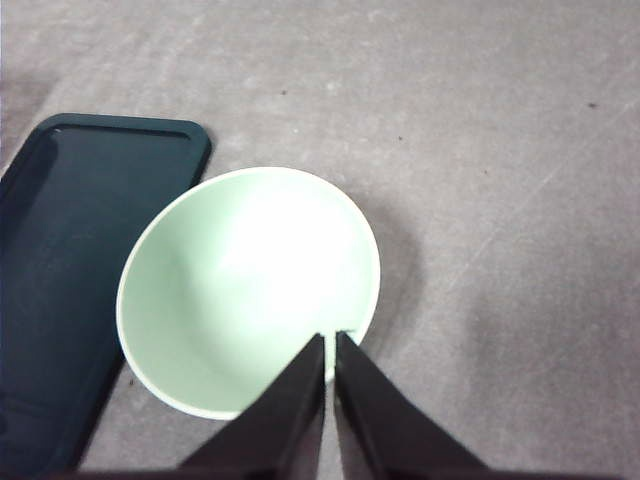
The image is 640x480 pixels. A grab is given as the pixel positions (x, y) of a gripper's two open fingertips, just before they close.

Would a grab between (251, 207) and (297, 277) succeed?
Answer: No

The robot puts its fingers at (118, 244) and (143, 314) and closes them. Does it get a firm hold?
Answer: No

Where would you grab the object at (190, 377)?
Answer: [[133, 380], [191, 338]]

